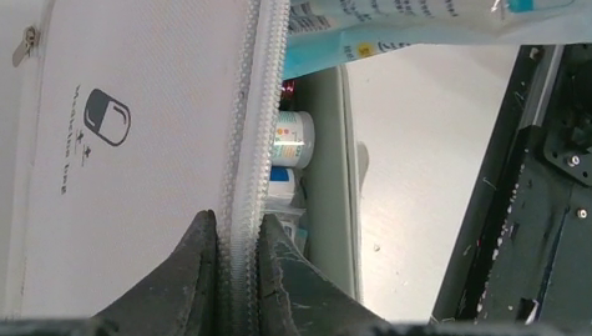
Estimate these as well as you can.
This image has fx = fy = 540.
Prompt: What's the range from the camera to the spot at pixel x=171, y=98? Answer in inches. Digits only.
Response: 6.8

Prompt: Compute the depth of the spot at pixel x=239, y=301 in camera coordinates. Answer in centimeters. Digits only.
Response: 11.4

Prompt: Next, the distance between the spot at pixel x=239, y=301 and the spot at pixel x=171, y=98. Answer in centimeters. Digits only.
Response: 8.2

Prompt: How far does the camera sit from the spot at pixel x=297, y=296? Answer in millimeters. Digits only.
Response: 87

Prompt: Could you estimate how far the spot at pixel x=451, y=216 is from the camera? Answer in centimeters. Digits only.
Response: 51.1

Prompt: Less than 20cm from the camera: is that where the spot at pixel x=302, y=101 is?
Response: no

